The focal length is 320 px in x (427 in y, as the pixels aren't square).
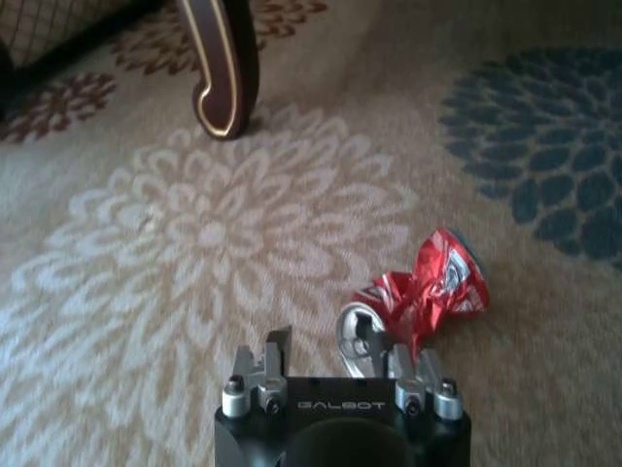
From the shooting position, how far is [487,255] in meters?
0.288

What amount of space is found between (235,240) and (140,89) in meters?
0.412

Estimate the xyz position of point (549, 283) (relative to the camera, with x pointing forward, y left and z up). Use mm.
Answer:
(264, -198, -29)

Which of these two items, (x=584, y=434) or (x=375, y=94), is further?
(x=375, y=94)

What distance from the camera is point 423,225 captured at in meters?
0.319

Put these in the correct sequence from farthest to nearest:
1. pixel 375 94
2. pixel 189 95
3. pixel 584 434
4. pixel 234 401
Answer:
pixel 189 95
pixel 375 94
pixel 584 434
pixel 234 401

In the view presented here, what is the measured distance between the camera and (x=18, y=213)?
0.413m

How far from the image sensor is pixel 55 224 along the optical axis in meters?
0.391

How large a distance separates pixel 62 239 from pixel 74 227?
1.7 centimetres

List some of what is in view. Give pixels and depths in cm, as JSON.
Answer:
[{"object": "red can", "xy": [420, 302], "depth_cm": 21.6}]

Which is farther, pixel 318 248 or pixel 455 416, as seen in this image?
pixel 318 248

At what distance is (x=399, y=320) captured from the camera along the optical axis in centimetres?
21.5

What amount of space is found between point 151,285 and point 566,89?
1.789ft

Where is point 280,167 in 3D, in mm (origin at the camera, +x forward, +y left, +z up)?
(401, 43, 66)

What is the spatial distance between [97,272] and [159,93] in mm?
329

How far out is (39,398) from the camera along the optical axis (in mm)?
261

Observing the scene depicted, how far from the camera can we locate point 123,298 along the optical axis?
31.1 cm

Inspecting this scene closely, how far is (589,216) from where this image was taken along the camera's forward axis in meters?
0.298
